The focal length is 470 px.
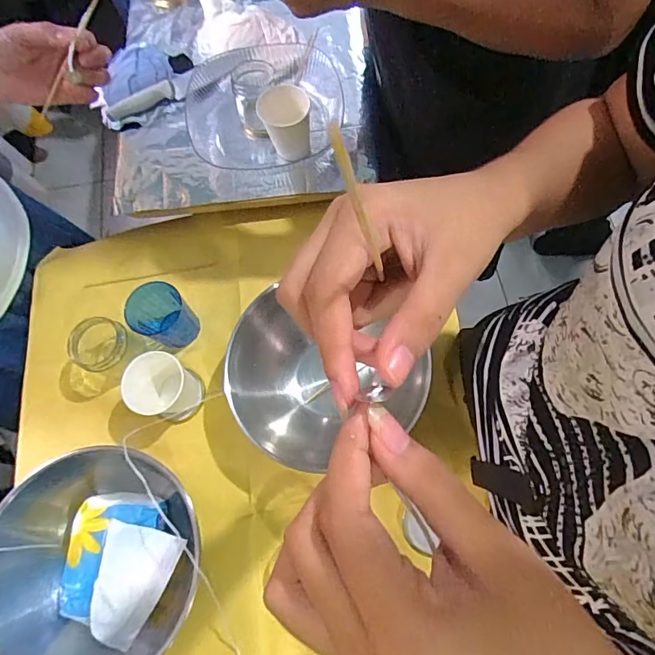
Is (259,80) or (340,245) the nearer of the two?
(340,245)

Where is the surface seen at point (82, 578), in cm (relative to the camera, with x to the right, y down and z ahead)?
(-27.1, 27.7, 57.4)

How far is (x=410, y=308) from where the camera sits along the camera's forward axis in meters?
0.175

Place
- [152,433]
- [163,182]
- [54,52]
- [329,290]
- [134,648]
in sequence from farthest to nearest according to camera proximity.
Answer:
1. [163,182]
2. [152,433]
3. [134,648]
4. [54,52]
5. [329,290]

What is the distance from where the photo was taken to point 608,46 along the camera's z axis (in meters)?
0.420

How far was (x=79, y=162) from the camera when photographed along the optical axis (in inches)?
62.45

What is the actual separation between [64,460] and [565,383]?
0.525m

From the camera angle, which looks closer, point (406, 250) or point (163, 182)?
point (406, 250)

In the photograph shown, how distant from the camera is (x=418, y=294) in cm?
17.7

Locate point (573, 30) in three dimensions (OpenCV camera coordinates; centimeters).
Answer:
(22.9, -27.7, 40.3)

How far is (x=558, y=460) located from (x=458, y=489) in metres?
0.181

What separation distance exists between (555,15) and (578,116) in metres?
0.154

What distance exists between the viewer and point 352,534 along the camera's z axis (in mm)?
146

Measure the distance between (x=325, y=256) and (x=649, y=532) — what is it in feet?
0.643

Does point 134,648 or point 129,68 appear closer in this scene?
point 134,648

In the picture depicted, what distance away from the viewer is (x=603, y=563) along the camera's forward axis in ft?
0.814

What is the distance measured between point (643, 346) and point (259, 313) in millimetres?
378

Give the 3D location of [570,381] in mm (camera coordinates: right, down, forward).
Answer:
(145, 32, 271)

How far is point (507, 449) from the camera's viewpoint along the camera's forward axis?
0.393 meters

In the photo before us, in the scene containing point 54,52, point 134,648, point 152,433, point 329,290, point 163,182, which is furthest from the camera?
point 163,182

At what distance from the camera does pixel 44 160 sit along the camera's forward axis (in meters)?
1.544

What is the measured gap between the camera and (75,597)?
56.4 cm

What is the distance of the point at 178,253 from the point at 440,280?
61.6 centimetres
